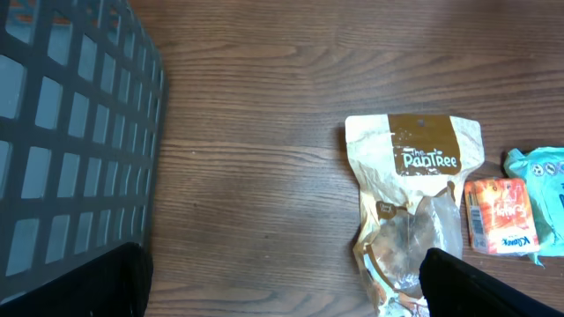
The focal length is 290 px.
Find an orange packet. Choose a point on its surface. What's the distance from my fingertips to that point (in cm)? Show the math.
Where the fingertips would meet: pixel (280, 260), depth ≈ 9.5 cm
Orange packet: pixel (498, 203), depth ≈ 29.1 cm
Ahead = object depth - fingertip depth = 29.1 - 9.5 = 19.6 cm
Right of the fingertips ≈ 22.2 cm
Down from the fingertips ≈ 1.2 cm
Straight-line distance = √(ahead² + right² + down²) = √(19.6² + 22.2² + 1.2²) = 29.6 cm
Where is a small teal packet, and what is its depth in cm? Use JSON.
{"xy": [538, 166], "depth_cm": 29.9}
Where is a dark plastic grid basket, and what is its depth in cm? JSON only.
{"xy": [85, 84], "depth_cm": 17.6}
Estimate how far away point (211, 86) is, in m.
0.343
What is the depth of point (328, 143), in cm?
33.1
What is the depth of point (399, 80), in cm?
33.8
